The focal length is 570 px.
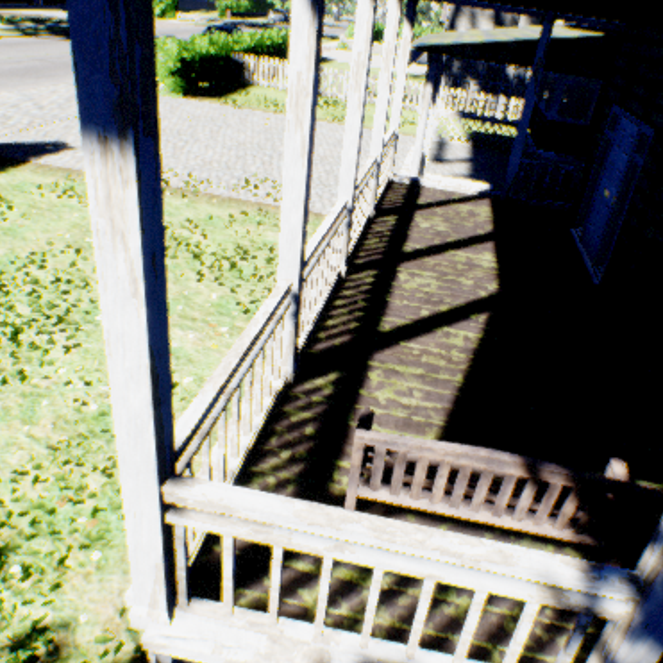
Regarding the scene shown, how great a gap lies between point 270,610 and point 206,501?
843 mm

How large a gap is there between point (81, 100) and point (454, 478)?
3130 mm

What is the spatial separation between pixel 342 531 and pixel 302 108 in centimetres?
301

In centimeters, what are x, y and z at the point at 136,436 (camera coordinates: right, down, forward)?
(-86, 47, 269)

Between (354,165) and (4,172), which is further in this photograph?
(4,172)

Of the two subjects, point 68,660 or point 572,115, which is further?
point 572,115

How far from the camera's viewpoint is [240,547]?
3904 millimetres

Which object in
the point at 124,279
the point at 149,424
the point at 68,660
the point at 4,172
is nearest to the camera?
the point at 124,279

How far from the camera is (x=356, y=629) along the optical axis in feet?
11.4

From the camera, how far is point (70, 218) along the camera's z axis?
11.0 meters

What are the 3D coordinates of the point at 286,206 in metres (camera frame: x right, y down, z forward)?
(-0.34, -1.02, 4.65)

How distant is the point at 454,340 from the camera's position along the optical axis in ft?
21.2

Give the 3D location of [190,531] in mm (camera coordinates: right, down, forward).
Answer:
(-859, 1244, 3699)

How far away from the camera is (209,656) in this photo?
323 cm

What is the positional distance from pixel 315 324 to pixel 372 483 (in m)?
2.95

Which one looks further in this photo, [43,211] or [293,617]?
[43,211]

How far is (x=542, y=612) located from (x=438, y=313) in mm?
3925

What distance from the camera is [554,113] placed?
50.4 ft

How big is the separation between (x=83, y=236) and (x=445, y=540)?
9.43 meters

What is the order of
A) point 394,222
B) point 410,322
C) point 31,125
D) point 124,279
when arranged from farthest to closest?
point 31,125 > point 394,222 > point 410,322 > point 124,279

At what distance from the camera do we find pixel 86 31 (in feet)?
6.05

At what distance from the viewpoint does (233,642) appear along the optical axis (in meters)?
3.27

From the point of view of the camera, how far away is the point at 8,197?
38.0 feet
